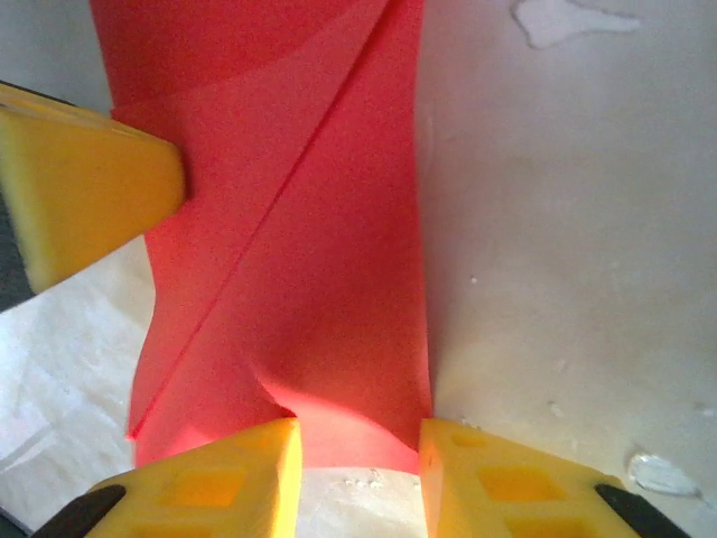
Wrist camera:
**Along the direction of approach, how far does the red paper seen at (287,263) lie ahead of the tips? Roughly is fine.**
about 2 centimeters

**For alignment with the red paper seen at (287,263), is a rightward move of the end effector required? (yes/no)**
no

